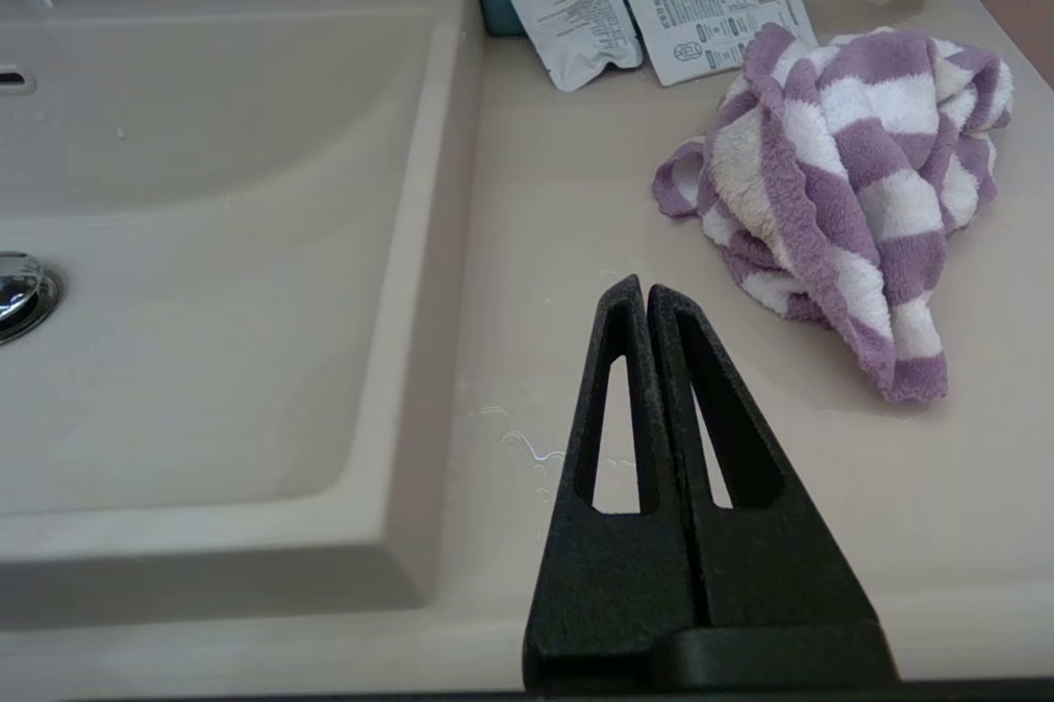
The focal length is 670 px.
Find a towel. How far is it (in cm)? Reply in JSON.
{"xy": [841, 201], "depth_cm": 27.3}
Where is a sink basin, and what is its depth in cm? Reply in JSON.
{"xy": [193, 295], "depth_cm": 39.7}
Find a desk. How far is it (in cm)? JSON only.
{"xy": [1028, 494], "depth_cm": 26.4}
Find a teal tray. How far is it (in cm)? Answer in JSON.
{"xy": [502, 0], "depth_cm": 43.3}
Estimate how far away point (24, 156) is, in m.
0.428
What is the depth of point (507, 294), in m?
0.337
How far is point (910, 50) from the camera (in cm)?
30.0
